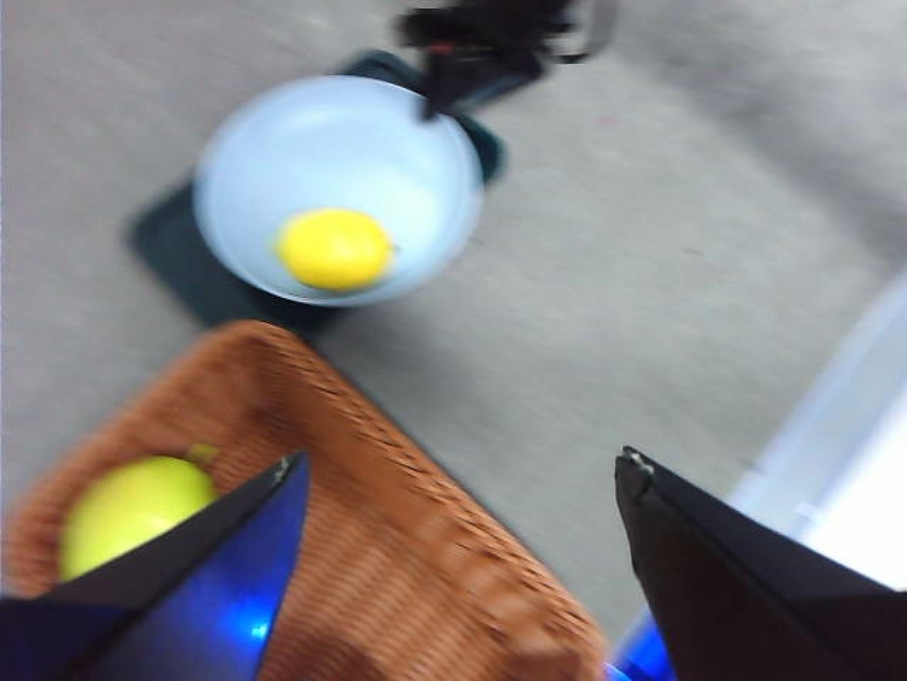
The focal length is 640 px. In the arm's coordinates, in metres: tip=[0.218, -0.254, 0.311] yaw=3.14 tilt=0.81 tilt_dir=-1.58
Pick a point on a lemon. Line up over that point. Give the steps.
Lemon: at (336, 248)
Going straight down, the gripper lands at: (467, 603)
Error right in the picture ≈ -0.085 m
Error up in the picture ≈ 0.217 m
Picture right, in the arm's axes = (cos(yaw), sin(yaw)) = (cos(3.14), sin(3.14)) = (-1.000, 0.002)
Picture up, in the arm's axes = (-sin(yaw), cos(yaw)) = (-0.002, -1.000)
Move = error right × picture right + error up × picture up = -0.085 × (-1.000, 0.002) + 0.217 × (-0.002, -1.000) = (0.085, -0.217) m
Target = tip + move = (0.218, -0.254) + (0.085, -0.217) = (0.303, -0.471) m
Length of the move = √(0.085² + (-0.217)²) = 0.233 m
Lined up already (within 0.02 m)? 0.233 ≥ 0.02, so no
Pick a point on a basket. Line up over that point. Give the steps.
Basket: at (370, 539)
Going straight down, the gripper lands at: (467, 603)
Error right in the picture ≈ -0.061 m
Error up in the picture ≈ 0.038 m
Picture right, in the arm's axes = (cos(yaw), sin(yaw)) = (cos(3.14), sin(3.14)) = (-1.000, 0.002)
Picture up, in the arm's axes = (-sin(yaw), cos(yaw)) = (-0.002, -1.000)
Move = error right × picture right + error up × picture up = -0.061 × (-1.000, 0.002) + 0.038 × (-0.002, -1.000) = (0.061, -0.038) m
Target = tip + move = (0.218, -0.254) + (0.061, -0.038) = (0.279, -0.292) m
Length of the move = √(0.061² + (-0.038)²) = 0.072 m
Lined up already (within 0.02 m)? 0.072 ≥ 0.02, so no
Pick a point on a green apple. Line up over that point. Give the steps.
Green apple: at (129, 508)
Going straight down, the gripper lands at: (467, 603)
Error right in the picture ≈ -0.177 m
Error up in the picture ≈ 0.043 m
Picture right, in the arm's axes = (cos(yaw), sin(yaw)) = (cos(3.14), sin(3.14)) = (-1.000, 0.002)
Picture up, in the arm's axes = (-sin(yaw), cos(yaw)) = (-0.002, -1.000)
Move = error right × picture right + error up × picture up = -0.177 × (-1.000, 0.002) + 0.043 × (-0.002, -1.000) = (0.177, -0.043) m
Target = tip + move = (0.218, -0.254) + (0.177, -0.043) = (0.395, -0.297) m
Length of the move = √(0.177² + (-0.043)²) = 0.182 m
Lined up already (within 0.02 m)? 0.182 ≥ 0.02, so no
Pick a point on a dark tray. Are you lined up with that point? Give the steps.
Dark tray: at (172, 256)
Going straight down, the gripper lands at: (467, 603)
Error right in the picture ≈ -0.223 m
Error up in the picture ≈ 0.248 m
Picture right, in the arm's axes = (cos(yaw), sin(yaw)) = (cos(3.14), sin(3.14)) = (-1.000, 0.002)
Picture up, in the arm's axes = (-sin(yaw), cos(yaw)) = (-0.002, -1.000)
Move = error right × picture right + error up × picture up = -0.223 × (-1.000, 0.002) + 0.248 × (-0.002, -1.000) = (0.223, -0.248) m
Target = tip + move = (0.218, -0.254) + (0.223, -0.248) = (0.441, -0.502) m
Length of the move = √(0.223² + (-0.248)²) = 0.334 m
Lined up (within 0.02 m)? 0.334 ≥ 0.02, so no
